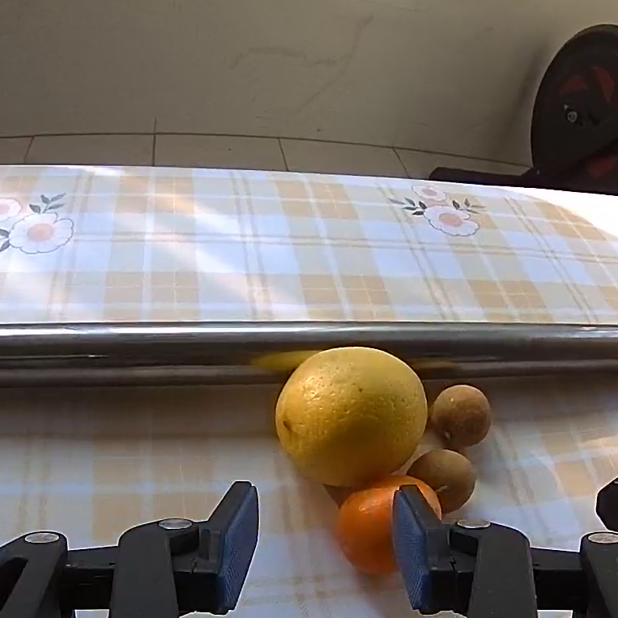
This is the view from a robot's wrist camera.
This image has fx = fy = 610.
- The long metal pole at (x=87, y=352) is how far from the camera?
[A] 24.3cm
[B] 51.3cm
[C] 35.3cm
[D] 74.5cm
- A
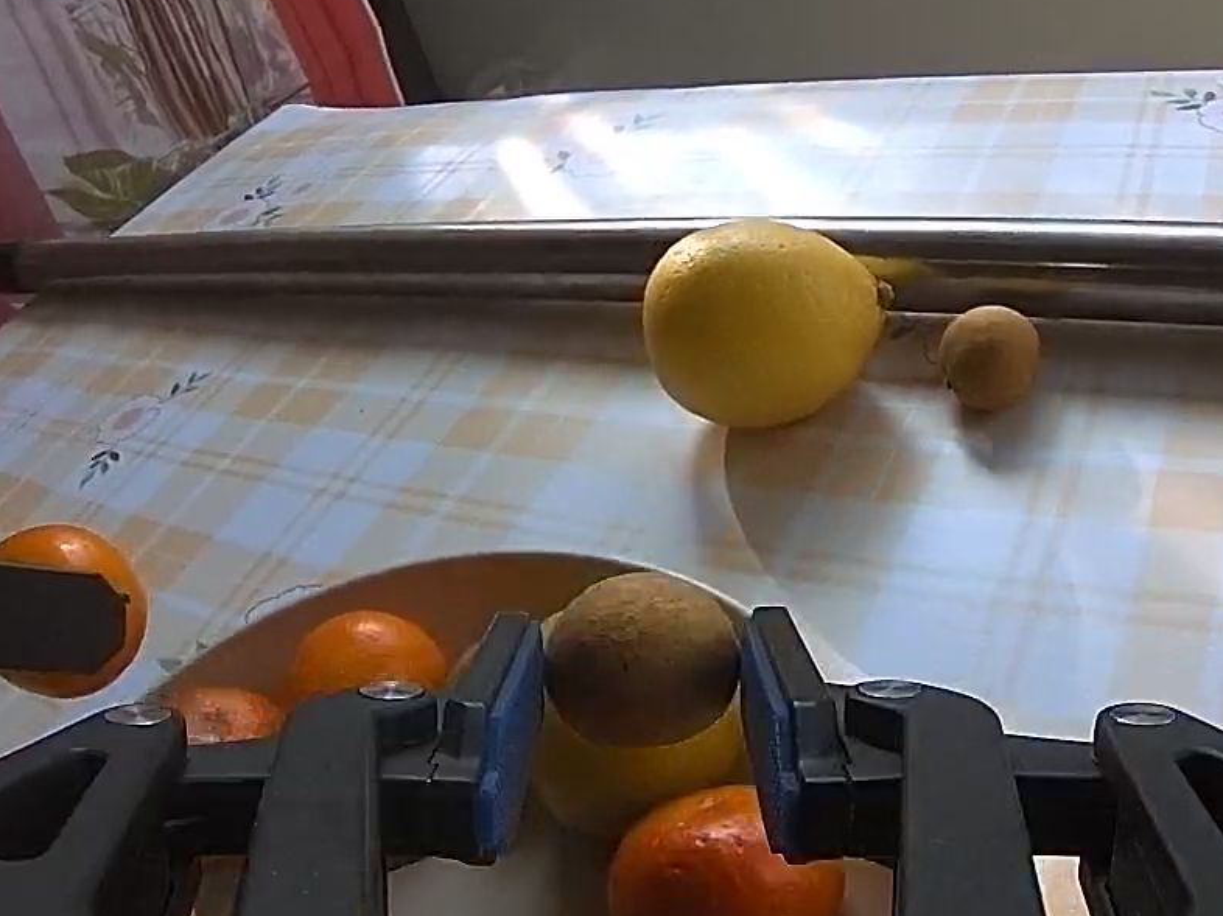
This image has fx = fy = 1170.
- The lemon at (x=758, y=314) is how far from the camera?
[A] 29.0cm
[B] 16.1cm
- A
